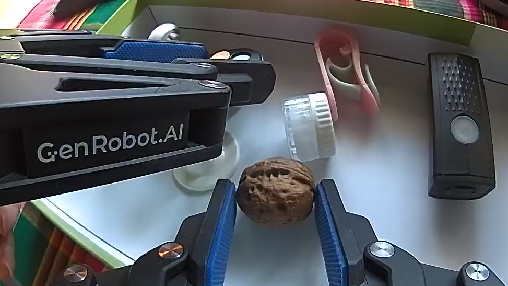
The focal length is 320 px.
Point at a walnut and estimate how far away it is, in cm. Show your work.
Location: (275, 192)
Edge pixels: (237, 192), (314, 192)
Size in the image = 314 - 237 = 77 px
Actual size ≈ 2.8 cm
Depth = focal length × actual size / size in the image = 320 × 2.8 / 77 = 11.6 cm
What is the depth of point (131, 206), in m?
0.139
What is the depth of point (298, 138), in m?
0.120
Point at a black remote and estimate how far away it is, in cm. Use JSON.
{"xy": [461, 171], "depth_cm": 10.2}
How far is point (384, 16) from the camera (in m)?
0.146
